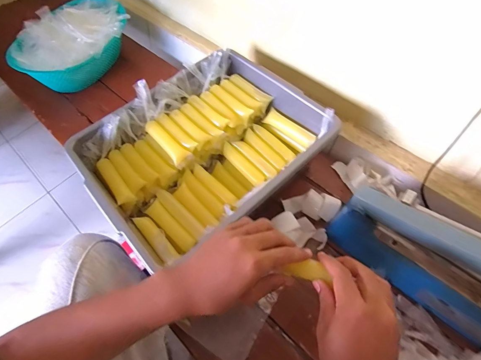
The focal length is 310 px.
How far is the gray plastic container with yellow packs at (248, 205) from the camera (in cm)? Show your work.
Endpoints: (103, 214), (304, 94)
Real size: about 43.3 cm
Apparent size = sqrt((304 - 103)^2 + (214 - 94)^2) = 234 px
Distance = focal length * real size / apparent size = 310 * 43.3 / 234 = 57.4 cm
